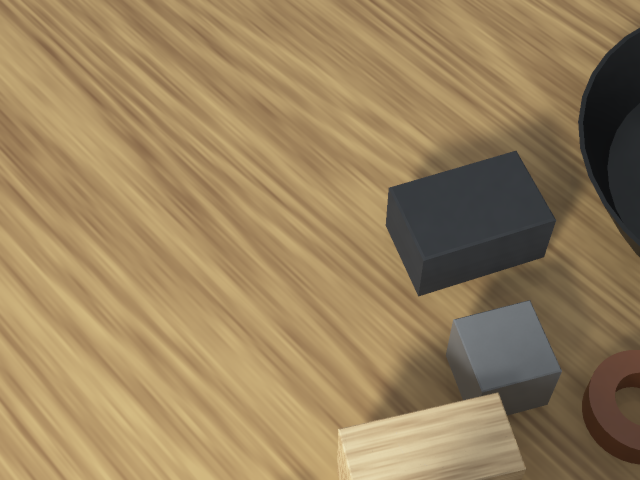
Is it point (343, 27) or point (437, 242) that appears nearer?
point (437, 242)

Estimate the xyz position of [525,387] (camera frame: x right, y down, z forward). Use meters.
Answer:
(0.109, 0.078, 0.543)

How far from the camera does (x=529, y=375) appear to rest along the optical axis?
53.6 centimetres

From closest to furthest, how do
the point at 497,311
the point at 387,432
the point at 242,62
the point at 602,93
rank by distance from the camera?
the point at 387,432
the point at 497,311
the point at 602,93
the point at 242,62

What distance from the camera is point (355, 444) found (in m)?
0.50

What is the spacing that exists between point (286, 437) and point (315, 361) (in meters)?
0.05

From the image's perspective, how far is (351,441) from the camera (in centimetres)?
49.8

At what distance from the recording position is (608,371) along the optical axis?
56.6 cm

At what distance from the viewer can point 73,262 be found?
0.63 meters

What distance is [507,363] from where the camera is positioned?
0.54 m

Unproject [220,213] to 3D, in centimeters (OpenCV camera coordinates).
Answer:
(-6.3, -1.7, 64.9)

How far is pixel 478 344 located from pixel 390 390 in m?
0.06

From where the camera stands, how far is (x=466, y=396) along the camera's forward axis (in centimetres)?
56.7

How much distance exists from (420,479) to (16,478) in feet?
0.73

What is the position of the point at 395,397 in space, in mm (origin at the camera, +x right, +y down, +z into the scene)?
(43, 89, 579)

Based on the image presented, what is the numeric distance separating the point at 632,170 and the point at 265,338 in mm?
262

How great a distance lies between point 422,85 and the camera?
0.70m

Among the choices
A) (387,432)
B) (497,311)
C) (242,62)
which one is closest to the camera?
(387,432)

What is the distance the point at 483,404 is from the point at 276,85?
0.30 meters

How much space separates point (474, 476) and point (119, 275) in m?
0.26

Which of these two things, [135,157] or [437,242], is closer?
[437,242]

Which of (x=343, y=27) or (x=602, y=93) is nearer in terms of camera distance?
(x=602, y=93)

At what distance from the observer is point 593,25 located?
2.410ft
